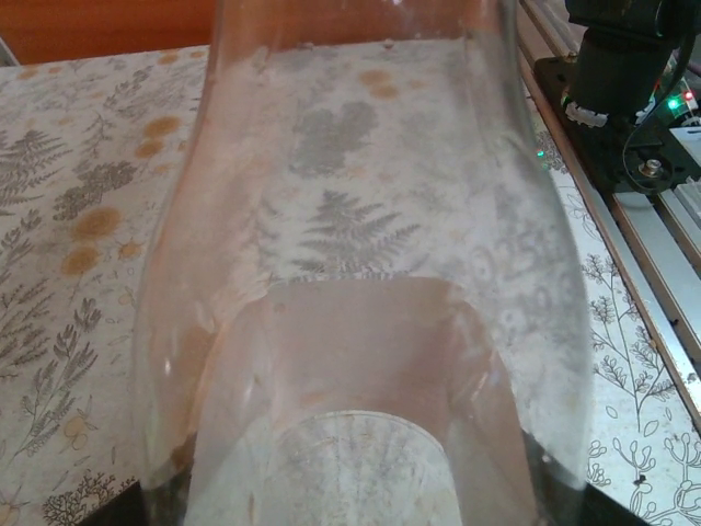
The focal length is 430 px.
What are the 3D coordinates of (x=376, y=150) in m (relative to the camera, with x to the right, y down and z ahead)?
(0.020, -0.089, 0.341)

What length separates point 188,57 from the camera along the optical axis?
562 mm

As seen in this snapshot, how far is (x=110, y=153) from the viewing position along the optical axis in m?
0.425

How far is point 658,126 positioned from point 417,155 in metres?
0.195

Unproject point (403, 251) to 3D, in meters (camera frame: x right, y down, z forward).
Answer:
(0.034, -0.007, 0.277)

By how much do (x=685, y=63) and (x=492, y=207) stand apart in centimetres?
16.7

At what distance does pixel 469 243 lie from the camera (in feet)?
0.913

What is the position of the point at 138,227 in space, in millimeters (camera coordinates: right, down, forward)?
(-173, -28, 345)

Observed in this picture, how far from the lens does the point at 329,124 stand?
0.361 m

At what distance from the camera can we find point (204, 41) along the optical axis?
2.016 feet

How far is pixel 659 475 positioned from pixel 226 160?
0.335m

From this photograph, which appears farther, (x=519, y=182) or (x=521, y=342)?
(x=519, y=182)

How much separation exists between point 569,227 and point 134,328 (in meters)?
0.301

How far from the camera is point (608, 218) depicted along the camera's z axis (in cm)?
29.6

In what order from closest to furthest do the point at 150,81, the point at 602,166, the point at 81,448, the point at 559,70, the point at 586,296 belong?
the point at 81,448, the point at 586,296, the point at 602,166, the point at 559,70, the point at 150,81

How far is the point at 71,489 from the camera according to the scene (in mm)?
216

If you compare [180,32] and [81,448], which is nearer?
[81,448]

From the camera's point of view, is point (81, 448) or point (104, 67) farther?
point (104, 67)

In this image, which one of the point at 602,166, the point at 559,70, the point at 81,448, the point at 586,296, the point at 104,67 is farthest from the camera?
the point at 104,67

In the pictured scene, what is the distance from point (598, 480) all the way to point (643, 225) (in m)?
0.178

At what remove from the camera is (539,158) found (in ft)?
1.138

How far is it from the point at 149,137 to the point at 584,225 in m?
0.408

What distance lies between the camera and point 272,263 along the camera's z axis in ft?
0.907
